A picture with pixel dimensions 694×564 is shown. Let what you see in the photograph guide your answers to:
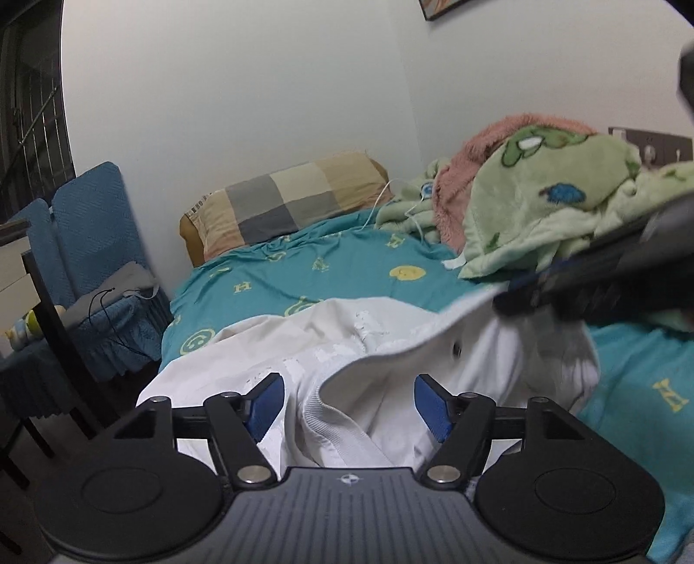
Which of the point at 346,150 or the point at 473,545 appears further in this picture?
the point at 346,150

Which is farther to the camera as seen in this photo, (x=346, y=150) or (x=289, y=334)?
(x=346, y=150)

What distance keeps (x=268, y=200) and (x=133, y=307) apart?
562mm

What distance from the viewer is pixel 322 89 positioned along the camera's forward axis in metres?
1.165

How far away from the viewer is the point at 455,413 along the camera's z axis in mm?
95

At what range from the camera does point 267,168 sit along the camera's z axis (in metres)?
1.210

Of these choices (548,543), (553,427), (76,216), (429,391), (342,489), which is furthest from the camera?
(76,216)

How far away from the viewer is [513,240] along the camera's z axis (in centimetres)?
43.5

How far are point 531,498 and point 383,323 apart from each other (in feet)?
0.925

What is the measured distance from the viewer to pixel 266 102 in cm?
111.6

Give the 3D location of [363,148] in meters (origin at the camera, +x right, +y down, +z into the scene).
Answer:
(0.065, -0.676, 1.312)

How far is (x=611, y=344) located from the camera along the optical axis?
284mm

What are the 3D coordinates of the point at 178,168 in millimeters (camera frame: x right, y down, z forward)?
(-681, -534, 1093)

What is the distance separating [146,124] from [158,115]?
0.062 meters

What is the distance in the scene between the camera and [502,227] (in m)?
0.485

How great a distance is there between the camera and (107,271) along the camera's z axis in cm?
105.9

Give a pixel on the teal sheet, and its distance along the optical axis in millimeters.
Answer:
[347, 255], 718 millimeters

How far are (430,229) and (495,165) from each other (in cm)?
24.7
